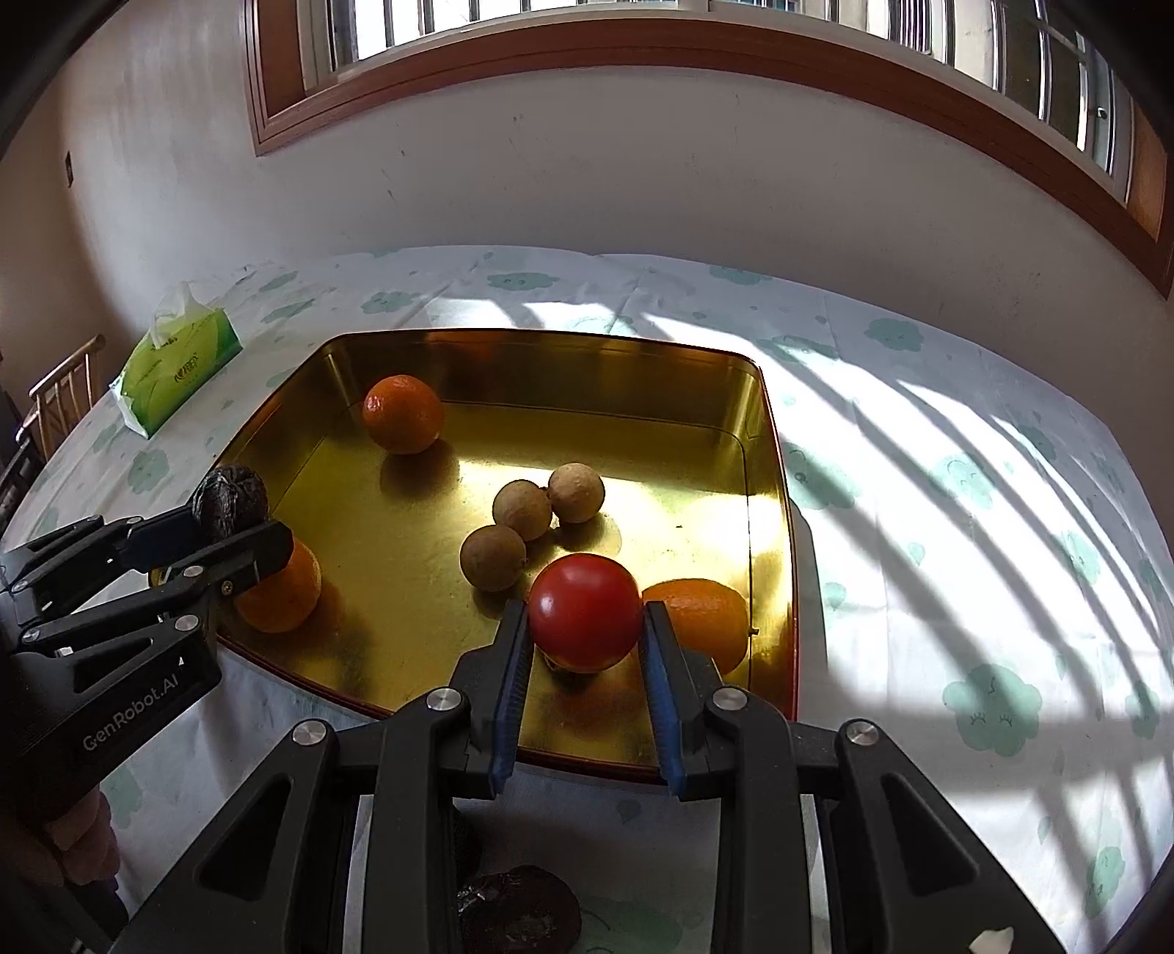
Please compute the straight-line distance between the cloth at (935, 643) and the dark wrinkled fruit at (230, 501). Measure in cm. 28.4 centimeters
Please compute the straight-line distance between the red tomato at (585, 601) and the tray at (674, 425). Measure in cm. 14.9 centimeters
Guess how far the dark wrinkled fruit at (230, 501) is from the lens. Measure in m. 0.124 meters
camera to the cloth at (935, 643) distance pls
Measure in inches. 5.7 inches
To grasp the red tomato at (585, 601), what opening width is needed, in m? 0.028 meters
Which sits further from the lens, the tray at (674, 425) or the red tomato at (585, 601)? the tray
